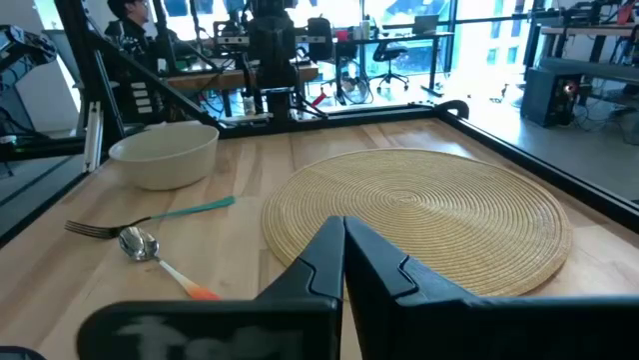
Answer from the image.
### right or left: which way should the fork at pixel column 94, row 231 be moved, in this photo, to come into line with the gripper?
right

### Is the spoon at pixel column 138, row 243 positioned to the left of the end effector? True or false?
true

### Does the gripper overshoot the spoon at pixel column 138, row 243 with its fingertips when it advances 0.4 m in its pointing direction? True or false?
true

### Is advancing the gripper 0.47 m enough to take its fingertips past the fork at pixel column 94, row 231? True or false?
true

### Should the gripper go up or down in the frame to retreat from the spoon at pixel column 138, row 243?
up

